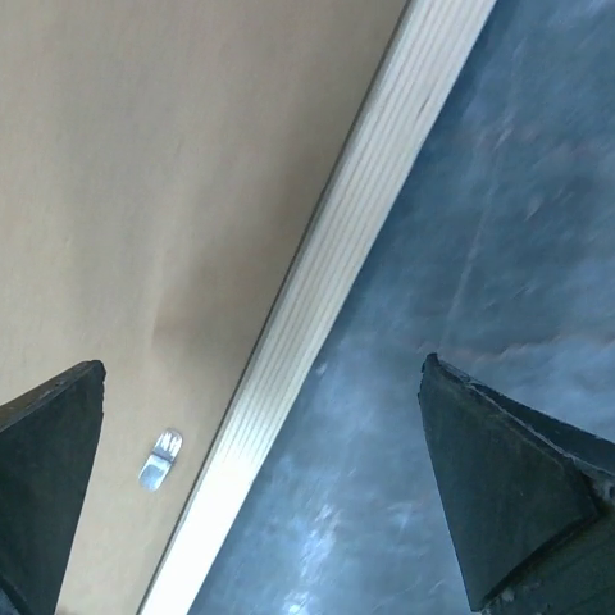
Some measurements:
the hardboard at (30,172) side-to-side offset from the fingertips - 0.070 m to the left
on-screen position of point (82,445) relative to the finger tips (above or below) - below
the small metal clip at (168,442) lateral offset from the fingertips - 0.033 m to the left
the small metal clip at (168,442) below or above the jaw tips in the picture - below
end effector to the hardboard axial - 0.056 m
